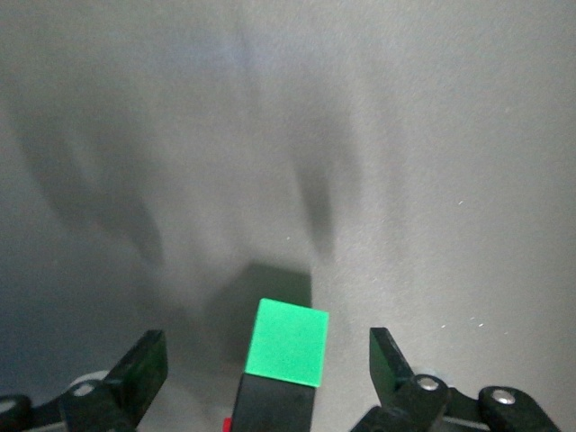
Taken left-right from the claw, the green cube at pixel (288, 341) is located 0.9 centimeters to the right.
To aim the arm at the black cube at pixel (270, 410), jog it 0.2 centimeters to the right and 1.7 centimeters down.
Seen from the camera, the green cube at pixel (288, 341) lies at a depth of 15.6 centimeters.
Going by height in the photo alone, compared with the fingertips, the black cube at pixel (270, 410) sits lower.
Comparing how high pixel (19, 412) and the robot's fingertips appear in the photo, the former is lower.
